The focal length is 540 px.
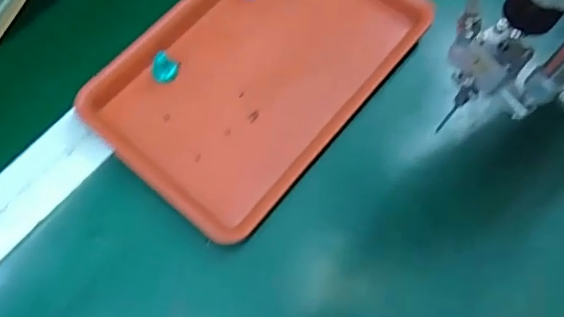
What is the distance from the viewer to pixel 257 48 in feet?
1.351

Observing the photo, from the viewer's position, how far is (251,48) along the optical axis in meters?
0.411

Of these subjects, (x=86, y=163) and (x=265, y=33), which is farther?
(x=265, y=33)

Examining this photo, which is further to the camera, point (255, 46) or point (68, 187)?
point (255, 46)

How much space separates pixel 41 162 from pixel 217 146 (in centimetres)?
12.6

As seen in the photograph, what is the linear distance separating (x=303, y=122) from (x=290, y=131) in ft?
0.038

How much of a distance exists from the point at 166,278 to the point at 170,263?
0.035 feet

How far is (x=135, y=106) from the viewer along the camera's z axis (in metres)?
0.379

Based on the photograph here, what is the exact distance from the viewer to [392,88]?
41.3cm

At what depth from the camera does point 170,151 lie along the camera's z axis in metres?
0.374

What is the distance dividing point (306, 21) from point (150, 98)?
13.7 cm

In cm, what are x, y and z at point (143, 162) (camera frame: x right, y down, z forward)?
(-9.4, 0.3, 36.1)

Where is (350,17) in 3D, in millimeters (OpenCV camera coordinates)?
(55, -112, 423)

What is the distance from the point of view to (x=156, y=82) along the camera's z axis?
1.284 ft

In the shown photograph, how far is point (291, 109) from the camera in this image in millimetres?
389

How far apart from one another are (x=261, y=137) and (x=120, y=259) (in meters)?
0.128

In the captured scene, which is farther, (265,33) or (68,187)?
(265,33)

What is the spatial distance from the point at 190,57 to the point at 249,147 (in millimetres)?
89

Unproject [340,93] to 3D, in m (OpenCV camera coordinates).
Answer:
(0.043, -0.048, 0.396)

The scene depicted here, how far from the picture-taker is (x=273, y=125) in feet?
1.256

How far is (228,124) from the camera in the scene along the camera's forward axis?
38.5 cm
